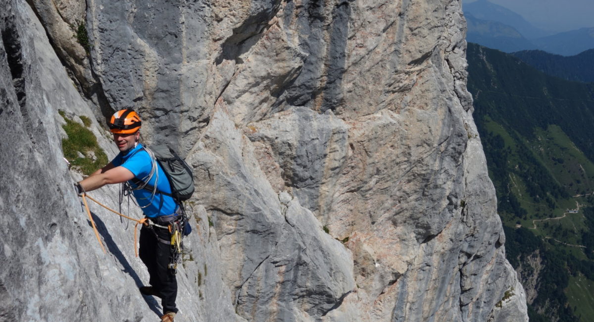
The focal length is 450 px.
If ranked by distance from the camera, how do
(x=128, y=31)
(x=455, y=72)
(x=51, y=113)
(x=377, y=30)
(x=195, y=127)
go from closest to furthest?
(x=51, y=113)
(x=128, y=31)
(x=195, y=127)
(x=377, y=30)
(x=455, y=72)

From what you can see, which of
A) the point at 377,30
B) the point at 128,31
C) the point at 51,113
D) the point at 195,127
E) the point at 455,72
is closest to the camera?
the point at 51,113

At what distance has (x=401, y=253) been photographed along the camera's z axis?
24.6 m

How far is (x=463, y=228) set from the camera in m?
26.5

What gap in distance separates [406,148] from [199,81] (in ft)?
37.7

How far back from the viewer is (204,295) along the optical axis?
14594 mm

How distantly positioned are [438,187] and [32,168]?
21.2 meters

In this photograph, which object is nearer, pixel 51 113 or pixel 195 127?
pixel 51 113

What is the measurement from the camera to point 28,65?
6.79 m

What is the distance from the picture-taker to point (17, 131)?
5.65 meters

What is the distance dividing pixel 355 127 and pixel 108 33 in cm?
1164

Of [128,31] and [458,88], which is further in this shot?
[458,88]

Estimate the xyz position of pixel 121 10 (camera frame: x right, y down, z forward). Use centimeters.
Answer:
(-501, -429, 1271)

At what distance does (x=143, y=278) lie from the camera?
390 inches

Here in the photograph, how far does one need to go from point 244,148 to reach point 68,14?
25.5ft

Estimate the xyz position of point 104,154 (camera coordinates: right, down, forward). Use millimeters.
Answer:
(-5169, -179, 11945)

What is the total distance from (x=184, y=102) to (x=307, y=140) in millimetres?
6478

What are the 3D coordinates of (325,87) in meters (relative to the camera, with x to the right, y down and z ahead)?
(1.25, -3.23, 19.59)

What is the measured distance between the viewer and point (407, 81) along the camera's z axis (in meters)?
21.4

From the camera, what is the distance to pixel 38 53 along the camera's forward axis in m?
11.3

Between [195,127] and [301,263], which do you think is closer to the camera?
[195,127]

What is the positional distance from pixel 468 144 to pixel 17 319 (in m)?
25.9

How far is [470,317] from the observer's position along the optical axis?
31797 mm
